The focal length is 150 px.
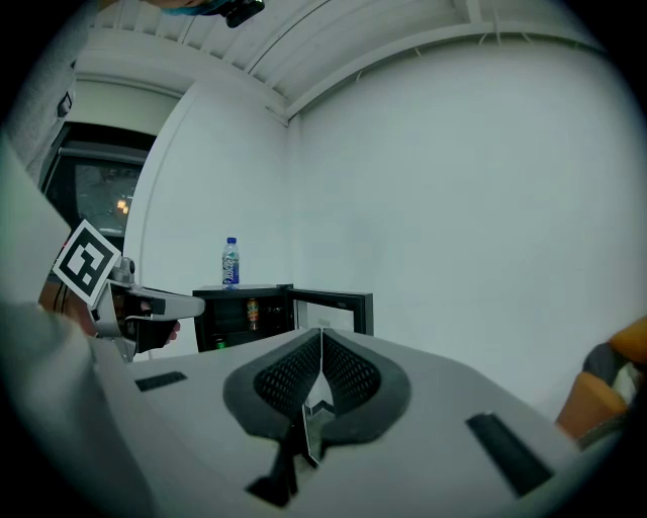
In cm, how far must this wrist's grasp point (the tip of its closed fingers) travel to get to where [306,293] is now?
40.4

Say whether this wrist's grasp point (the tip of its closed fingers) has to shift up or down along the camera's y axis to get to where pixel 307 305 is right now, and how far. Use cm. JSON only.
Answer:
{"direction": "down", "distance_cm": 12.1}

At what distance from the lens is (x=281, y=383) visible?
6.4 centimetres

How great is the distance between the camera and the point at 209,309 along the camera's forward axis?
1.609 ft

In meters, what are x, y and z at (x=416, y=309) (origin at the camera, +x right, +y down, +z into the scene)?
(0.420, 0.249, 0.631)

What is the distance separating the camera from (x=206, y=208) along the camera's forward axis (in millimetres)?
755

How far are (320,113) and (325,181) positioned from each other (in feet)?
2.59

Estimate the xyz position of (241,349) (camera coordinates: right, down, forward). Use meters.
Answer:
(-0.047, 0.052, 0.071)

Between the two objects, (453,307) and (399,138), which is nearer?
(453,307)

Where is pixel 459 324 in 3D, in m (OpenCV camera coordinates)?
(0.575, 0.295, 0.499)

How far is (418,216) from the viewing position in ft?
2.12

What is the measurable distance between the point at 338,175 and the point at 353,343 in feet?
3.44

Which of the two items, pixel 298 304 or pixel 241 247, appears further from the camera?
pixel 241 247

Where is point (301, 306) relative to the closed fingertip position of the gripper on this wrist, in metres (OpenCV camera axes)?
(-0.083, 0.137, 0.449)

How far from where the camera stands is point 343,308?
1.210ft

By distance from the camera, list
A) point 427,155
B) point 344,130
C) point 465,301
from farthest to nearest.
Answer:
1. point 344,130
2. point 427,155
3. point 465,301

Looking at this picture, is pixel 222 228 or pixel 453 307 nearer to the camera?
pixel 453 307

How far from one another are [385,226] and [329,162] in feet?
2.13

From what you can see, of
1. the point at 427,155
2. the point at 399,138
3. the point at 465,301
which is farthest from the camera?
the point at 399,138

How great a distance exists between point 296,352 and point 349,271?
0.81 metres

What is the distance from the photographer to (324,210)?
1.01 meters

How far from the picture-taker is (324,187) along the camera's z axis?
1.02 metres

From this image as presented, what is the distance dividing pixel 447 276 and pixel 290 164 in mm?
1392

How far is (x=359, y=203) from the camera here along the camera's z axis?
0.85 m

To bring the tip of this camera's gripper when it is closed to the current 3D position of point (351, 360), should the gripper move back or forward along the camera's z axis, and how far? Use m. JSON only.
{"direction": "back", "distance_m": 0.032}

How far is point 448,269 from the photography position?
0.55 m

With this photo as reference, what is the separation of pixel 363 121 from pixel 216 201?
3.628 feet
